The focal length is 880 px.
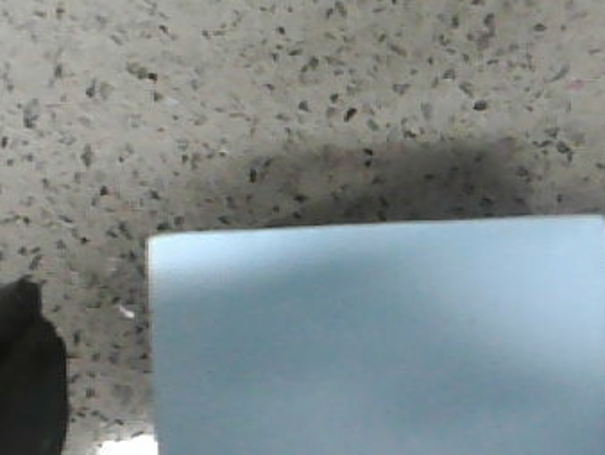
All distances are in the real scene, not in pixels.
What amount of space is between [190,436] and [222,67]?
0.083 m

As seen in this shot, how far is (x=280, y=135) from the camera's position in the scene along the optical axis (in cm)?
17.2

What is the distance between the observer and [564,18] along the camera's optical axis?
0.166 metres

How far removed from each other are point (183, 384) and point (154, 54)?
8.3 cm

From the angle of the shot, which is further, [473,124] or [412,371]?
[473,124]

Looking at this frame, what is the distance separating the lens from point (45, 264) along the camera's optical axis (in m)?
0.177

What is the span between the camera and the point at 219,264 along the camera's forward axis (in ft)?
0.374

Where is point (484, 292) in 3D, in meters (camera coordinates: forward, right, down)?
(0.110, 0.023, 0.008)

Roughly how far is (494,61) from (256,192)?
2.09 inches

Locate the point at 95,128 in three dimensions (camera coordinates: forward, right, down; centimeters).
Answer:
(17.6, -4.1, -2.0)

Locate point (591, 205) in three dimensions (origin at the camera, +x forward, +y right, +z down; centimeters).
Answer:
(16.5, 5.5, -0.4)

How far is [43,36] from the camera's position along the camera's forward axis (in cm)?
17.8

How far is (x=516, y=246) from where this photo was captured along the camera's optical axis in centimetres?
11.0

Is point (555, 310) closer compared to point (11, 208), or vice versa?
point (555, 310)

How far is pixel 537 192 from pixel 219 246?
0.253 feet

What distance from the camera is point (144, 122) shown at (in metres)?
0.175

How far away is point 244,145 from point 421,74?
38 millimetres

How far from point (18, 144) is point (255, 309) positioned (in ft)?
0.283

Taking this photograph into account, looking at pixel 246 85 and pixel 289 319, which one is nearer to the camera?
pixel 289 319

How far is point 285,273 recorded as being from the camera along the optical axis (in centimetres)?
11.3

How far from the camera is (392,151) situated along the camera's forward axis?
169 mm
